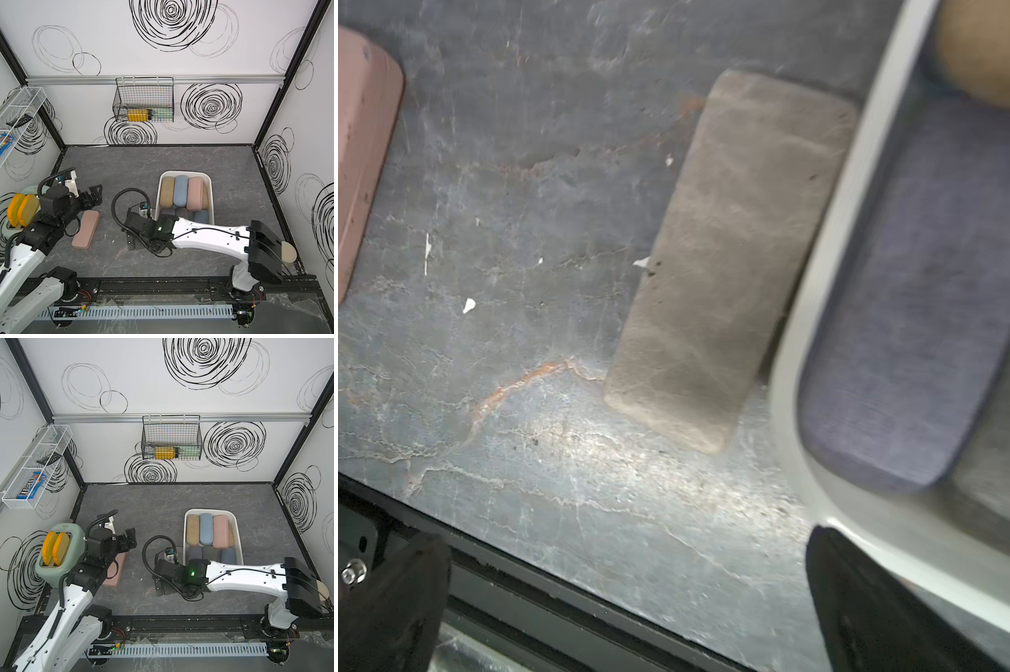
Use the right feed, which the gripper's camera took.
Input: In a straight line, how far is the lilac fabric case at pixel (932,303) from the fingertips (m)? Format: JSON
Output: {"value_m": 0.144}
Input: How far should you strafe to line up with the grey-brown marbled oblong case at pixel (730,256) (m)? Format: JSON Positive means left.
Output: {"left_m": -0.045}
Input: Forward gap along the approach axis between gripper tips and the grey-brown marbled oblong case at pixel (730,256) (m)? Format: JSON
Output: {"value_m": 0.107}
